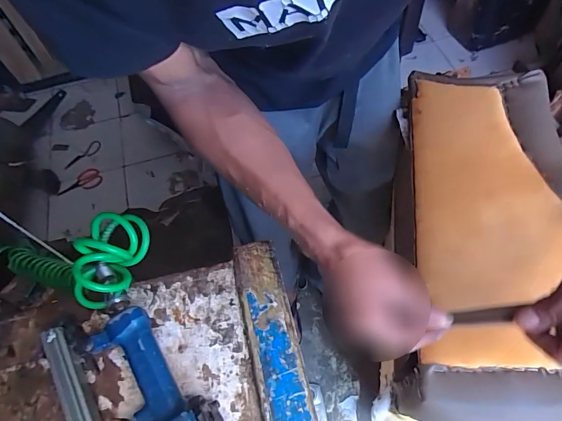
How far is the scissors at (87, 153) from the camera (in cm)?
155.8
